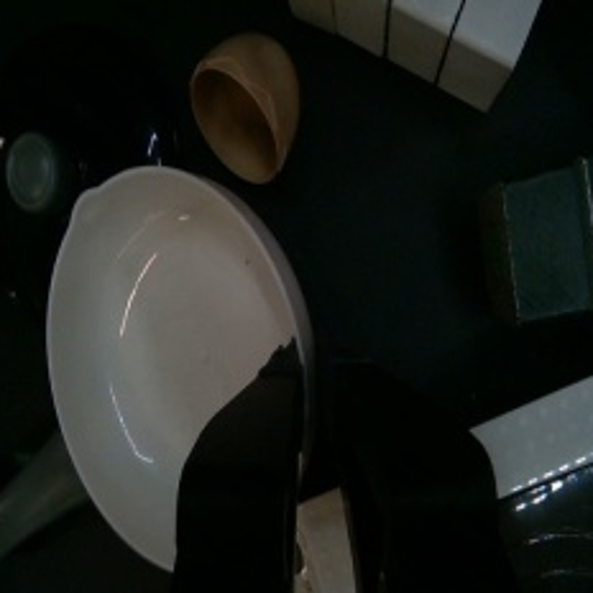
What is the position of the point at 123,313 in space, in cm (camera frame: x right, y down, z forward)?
(-6.8, 0.5, 15.8)

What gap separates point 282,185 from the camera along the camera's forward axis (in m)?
0.176

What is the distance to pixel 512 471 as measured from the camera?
137mm

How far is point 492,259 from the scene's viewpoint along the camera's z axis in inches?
5.82

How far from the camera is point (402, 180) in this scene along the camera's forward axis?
16.6 centimetres

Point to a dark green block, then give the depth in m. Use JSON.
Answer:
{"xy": [558, 236], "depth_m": 0.129}

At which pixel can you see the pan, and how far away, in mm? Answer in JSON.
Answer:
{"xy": [157, 338], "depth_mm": 157}

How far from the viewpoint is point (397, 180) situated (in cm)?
16.7

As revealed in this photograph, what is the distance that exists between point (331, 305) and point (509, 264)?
0.069 meters

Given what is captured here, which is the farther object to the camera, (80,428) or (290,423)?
(80,428)

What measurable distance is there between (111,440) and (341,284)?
0.103 metres

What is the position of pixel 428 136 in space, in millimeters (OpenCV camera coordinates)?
(54, -49, 164)

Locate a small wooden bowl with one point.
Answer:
(246,103)

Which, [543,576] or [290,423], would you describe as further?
[543,576]

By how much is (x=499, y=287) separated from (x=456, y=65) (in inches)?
2.45

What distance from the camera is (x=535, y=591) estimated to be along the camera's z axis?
0.139 m

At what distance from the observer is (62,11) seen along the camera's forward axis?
20.2cm

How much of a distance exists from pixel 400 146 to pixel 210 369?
0.335 ft

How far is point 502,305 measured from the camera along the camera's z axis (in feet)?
0.467

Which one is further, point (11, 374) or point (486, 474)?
point (11, 374)
